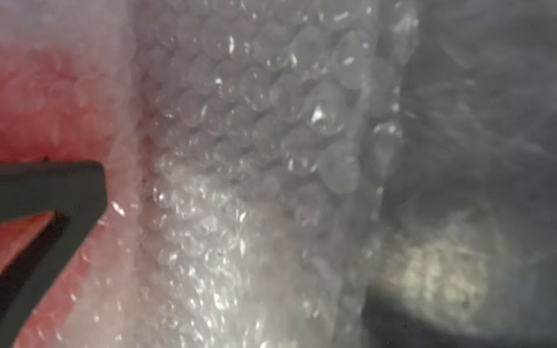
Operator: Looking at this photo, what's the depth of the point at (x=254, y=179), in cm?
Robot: Around 10.3 centimetres.
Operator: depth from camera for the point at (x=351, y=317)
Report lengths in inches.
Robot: Around 3.9 inches.
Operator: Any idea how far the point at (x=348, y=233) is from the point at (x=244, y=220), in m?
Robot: Around 0.026 metres.
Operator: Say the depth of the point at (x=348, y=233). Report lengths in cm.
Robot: Around 9.5 centimetres.
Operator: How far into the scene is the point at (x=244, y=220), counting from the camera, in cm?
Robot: Around 10.8 centimetres.
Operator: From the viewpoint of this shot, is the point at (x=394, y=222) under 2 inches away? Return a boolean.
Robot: False
